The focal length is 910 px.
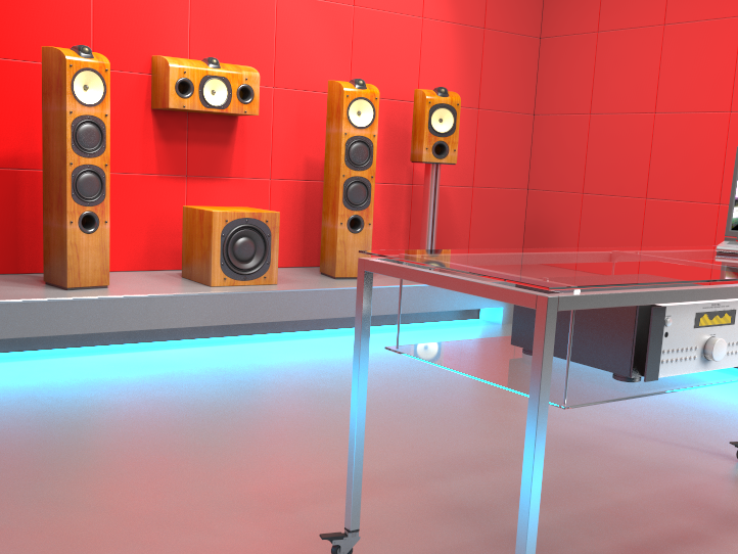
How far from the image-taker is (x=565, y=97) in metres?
5.95

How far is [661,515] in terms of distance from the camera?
2.35 m

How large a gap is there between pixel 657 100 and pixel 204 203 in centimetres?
269

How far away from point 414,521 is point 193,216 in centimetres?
258

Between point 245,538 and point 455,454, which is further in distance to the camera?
point 455,454

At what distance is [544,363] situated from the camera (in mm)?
1479

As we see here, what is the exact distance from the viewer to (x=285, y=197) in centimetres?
518

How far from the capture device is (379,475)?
8.36 ft

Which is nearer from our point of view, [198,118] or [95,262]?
[95,262]

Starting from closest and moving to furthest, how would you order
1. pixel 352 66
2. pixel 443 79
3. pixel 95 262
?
pixel 95 262 < pixel 352 66 < pixel 443 79

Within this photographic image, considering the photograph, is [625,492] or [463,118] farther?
[463,118]

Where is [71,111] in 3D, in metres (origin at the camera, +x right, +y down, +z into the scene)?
(-1.26, -0.70, 3.88)

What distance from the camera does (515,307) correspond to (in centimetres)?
197

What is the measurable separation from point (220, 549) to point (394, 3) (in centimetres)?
410

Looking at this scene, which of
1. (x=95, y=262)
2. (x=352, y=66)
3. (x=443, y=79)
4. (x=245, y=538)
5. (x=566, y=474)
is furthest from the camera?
(x=443, y=79)

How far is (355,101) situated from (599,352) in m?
3.19

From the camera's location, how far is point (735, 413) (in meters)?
3.45

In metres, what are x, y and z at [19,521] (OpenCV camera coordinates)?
(-0.82, 0.57, 2.10)

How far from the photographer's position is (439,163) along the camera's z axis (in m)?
5.09

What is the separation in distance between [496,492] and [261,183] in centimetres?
300

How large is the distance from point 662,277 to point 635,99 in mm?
4076

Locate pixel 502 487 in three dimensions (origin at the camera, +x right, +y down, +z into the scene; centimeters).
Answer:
(37, 59, 251)

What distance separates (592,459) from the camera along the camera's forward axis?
2.80m
